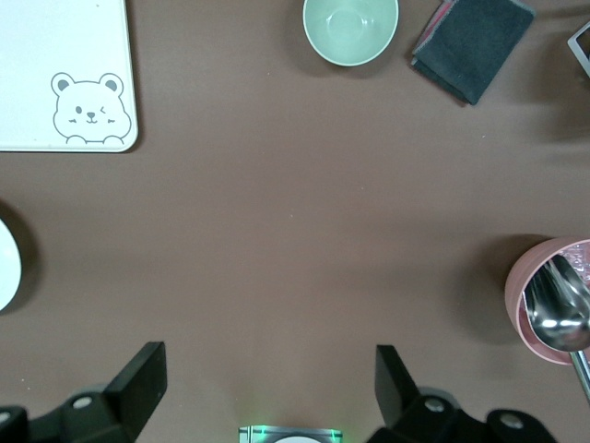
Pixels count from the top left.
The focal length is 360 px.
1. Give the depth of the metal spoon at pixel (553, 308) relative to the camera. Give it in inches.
20.9 inches
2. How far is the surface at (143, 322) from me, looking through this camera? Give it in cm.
60.9 centimetres
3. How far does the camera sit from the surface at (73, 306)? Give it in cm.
60.3 centimetres
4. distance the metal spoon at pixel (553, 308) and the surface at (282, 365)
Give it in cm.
44.0 centimetres
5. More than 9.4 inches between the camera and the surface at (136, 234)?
yes
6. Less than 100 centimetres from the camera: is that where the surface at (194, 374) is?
yes
